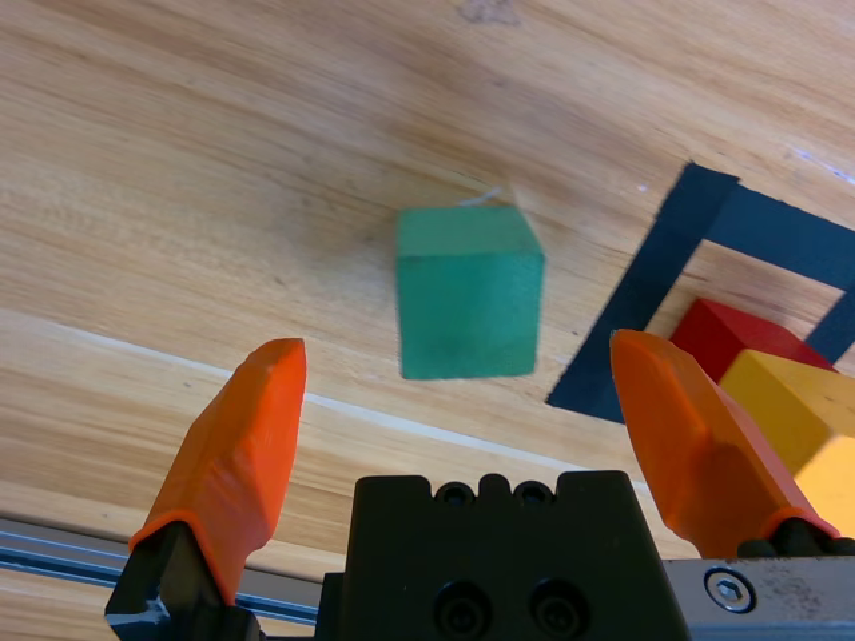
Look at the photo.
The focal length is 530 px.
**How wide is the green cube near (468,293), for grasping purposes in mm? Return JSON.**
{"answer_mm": 39}

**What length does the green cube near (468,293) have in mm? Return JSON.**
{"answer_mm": 55}

